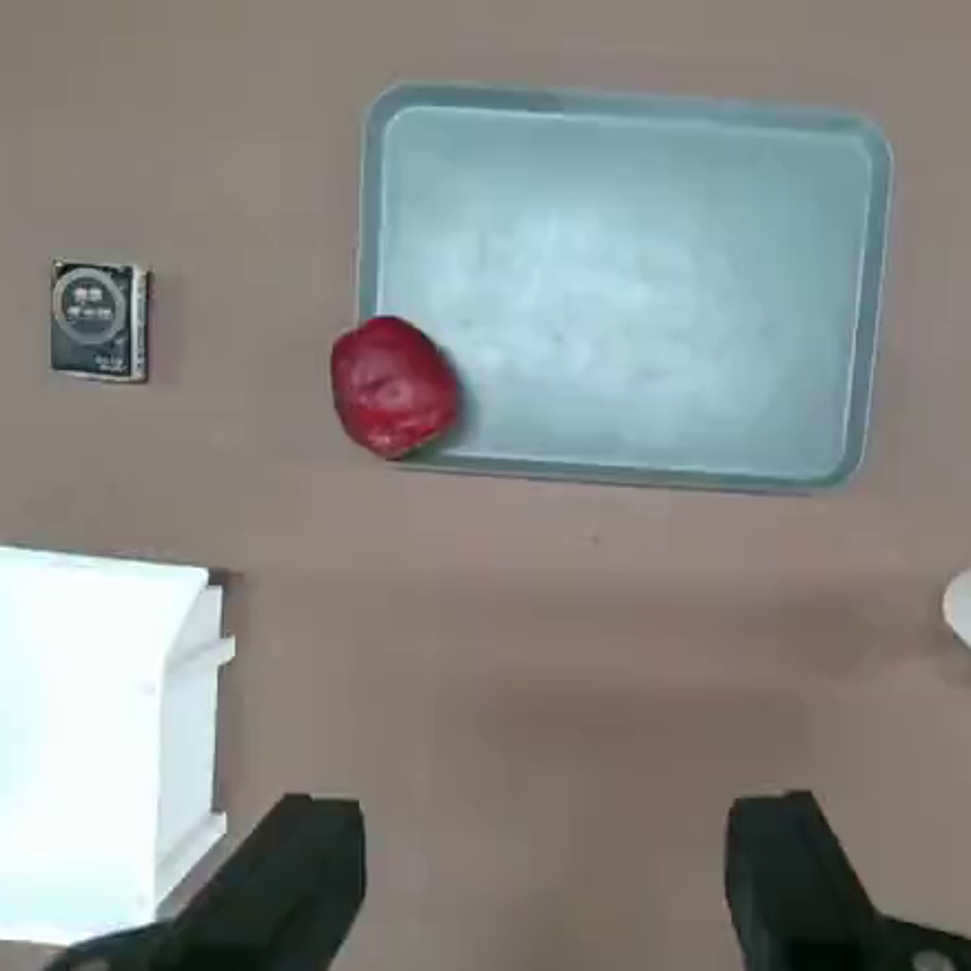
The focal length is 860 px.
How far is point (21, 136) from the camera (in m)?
0.565
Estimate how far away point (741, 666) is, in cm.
61.7
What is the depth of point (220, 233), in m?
0.575
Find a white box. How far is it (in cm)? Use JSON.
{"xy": [58, 732], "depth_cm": 56.6}
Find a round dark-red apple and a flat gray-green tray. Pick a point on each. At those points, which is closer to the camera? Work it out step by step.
Round dark-red apple: at (397, 384), depth ≈ 52.3 cm
Flat gray-green tray: at (646, 269), depth ≈ 57.8 cm
Depths: 52.3 < 57.8
Closer to the camera: round dark-red apple
